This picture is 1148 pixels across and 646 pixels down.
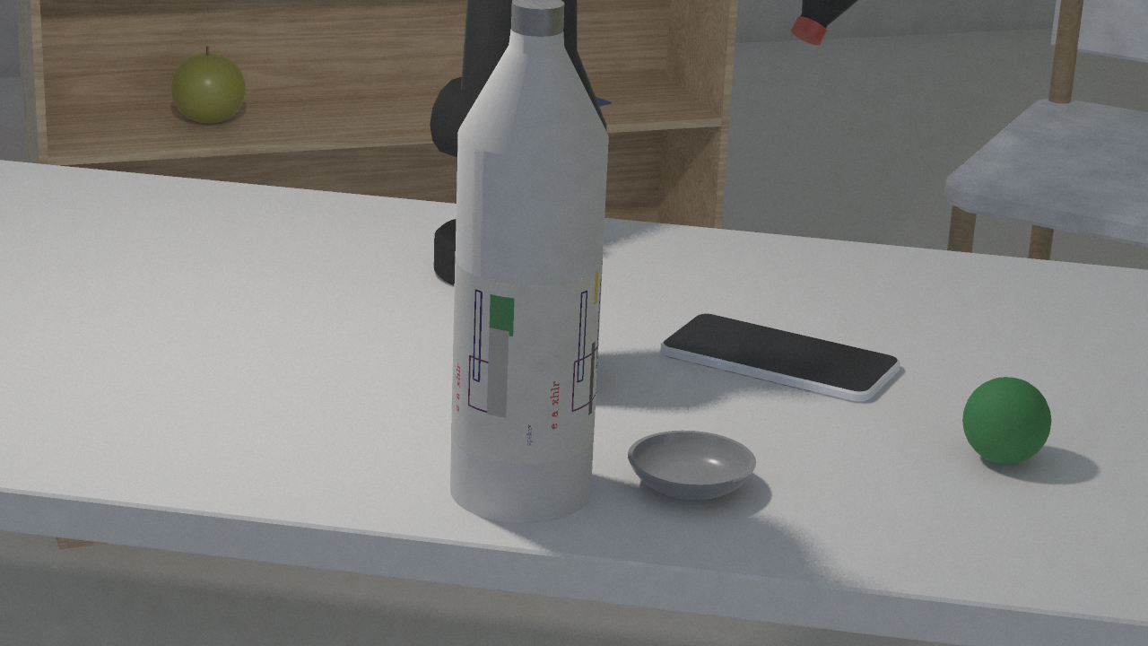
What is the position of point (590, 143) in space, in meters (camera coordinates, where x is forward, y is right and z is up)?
(1.267, 0.010, 0.103)

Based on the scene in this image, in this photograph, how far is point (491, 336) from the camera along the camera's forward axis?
4.259 ft

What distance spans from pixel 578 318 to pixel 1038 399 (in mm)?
322

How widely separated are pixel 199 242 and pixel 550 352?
1.793ft

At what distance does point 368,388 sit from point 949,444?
394 mm

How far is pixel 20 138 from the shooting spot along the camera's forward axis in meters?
3.933

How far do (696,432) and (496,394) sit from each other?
0.560ft

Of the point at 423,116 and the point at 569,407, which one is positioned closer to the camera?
the point at 569,407

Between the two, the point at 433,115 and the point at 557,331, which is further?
the point at 433,115

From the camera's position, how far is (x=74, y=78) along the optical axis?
2.543 metres

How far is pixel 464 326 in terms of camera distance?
51.65 inches

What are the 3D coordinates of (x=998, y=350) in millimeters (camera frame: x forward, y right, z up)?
(1623, 312, -20)

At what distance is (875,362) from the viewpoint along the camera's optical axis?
5.157ft

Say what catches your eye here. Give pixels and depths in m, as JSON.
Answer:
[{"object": "bowl", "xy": [691, 464], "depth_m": 1.415}, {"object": "phone", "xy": [781, 357], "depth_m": 1.572}]

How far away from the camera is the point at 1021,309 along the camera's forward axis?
5.579 ft

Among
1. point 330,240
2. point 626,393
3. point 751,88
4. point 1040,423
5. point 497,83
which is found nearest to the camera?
point 497,83

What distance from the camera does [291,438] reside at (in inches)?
56.53

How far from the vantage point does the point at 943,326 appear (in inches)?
65.42
